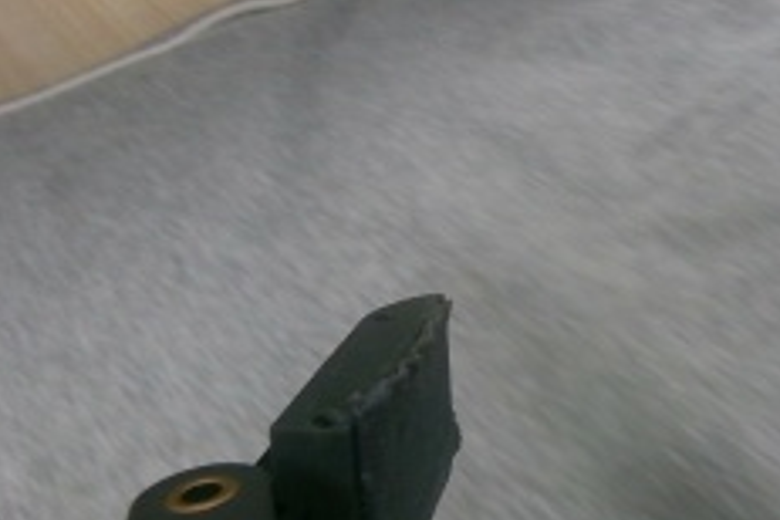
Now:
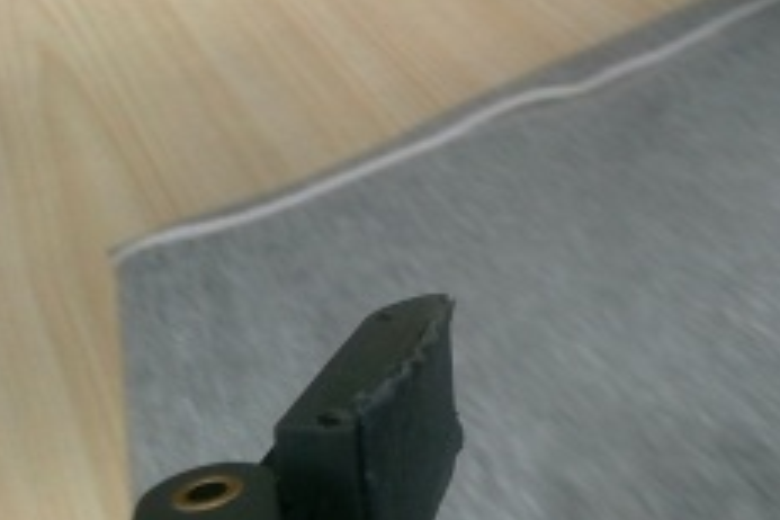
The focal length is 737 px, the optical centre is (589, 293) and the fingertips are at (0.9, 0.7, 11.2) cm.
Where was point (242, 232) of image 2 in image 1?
out of view
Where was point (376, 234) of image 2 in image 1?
[107, 115]
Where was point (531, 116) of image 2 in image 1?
[248, 23]
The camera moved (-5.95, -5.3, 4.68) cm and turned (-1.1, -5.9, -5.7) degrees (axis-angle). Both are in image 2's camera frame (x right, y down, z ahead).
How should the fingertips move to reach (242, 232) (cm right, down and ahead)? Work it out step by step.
Match in image 1: out of view, so can't triangulate
Depth by eye ≈ 17.4 cm
Right of the camera = (x - centre x) · depth / focal length = (242 - 589) · 17.4 / 737 = -8.2 cm
Down from the camera = (y - centre y) · depth / focal length = (232 - 293) · 17.4 / 737 = -1.4 cm
Offset = (right, down, depth) - fingertips = (-8.2, -1.4, 17.4) - (0.9, 0.7, 11.2) = (-9.1, -2.1, 6.2) cm
Between the fingers? no
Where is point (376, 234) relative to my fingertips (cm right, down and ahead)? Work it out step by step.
Match in image 1: (107, 115)
Lens distortion: small
With the camera's turn undone = (107, 115) rotated by (1.1, 5.9, 5.7) degrees = (226, 70)
Shift in y = 70 - 234 = -164 px
Pixels from centre = 70 - 293 = -223 px
Depth = (focal length · move down - pixels from centre · move ahead) / shift = (737 · (-5.3) - (-223) · 4.68) / (-164) = (-3906.1 - (-1043.64)) / (-164) = -2862.46 / (-164) = 17.5 cm
Right of the camera = (x - centre x) · depth / focal length = (376 - 589) · 17.5 / 737 = -5.1 cm
Down from the camera = (y - centre y) · depth / focal length = (234 - 293) · 17.5 / 737 = -1.4 cm
Offset = (right, down, depth) - fingertips = (-5.1, -1.4, 17.5) - (0.9, 0.7, 11.2) = (-6.0, -2.1, 6.3) cm
Between the fingers? no
